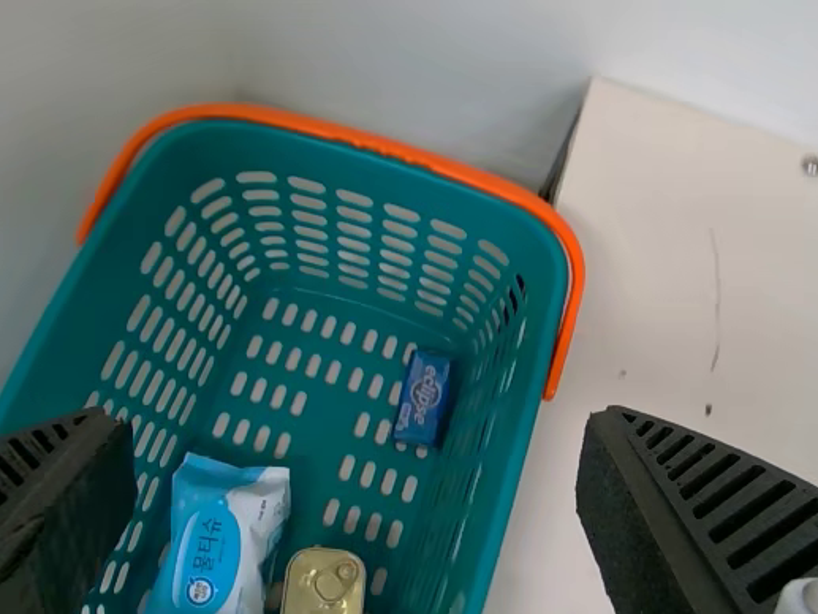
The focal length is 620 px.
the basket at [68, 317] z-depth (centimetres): 32.3
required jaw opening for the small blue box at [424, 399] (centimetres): 3.6
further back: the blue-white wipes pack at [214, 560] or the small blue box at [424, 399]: small blue box
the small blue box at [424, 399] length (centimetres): 7.5
